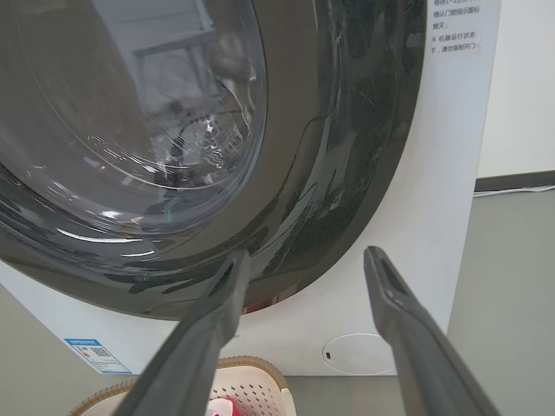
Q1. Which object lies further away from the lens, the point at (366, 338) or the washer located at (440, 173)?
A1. the point at (366, 338)

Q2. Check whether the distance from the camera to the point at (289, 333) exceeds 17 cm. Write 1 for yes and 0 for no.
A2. 1

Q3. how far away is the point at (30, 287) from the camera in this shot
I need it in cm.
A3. 38.4 cm

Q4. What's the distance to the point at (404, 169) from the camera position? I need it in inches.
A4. 8.0 in

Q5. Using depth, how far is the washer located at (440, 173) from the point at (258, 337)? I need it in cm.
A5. 31.7 cm

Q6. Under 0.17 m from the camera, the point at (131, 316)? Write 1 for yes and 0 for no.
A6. 0

